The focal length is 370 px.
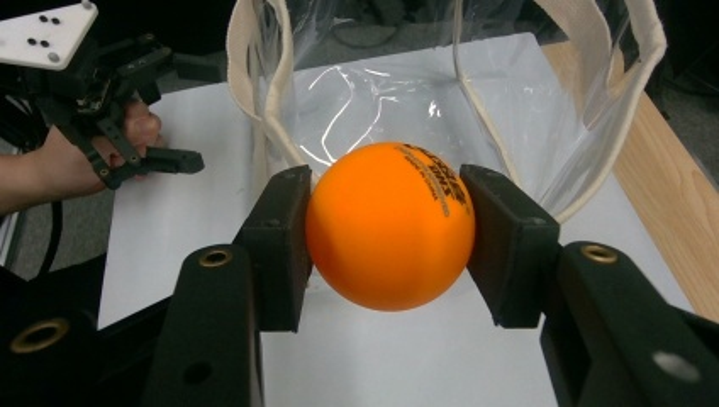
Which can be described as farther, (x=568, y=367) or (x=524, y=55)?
(x=524, y=55)

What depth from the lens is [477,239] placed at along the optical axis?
9.4 cm

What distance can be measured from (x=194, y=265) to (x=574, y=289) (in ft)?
0.232

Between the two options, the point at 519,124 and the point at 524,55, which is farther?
the point at 524,55

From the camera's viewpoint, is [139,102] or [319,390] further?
[139,102]

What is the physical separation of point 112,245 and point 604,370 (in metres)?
0.405

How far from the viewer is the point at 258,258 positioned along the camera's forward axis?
0.253 feet

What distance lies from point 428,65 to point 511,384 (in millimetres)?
339

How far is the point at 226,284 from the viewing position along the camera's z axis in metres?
0.066

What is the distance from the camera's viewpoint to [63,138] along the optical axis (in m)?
0.313

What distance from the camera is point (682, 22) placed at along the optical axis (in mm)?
1183

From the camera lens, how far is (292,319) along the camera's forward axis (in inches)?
3.20

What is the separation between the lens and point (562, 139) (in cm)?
37.4

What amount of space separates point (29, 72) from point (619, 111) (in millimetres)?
349

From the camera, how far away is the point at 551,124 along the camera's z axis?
1.254ft

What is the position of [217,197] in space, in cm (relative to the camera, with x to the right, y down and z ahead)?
(-14.1, -0.6, 36.9)

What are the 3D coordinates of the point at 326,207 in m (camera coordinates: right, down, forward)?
(-0.008, 0.001, 0.089)
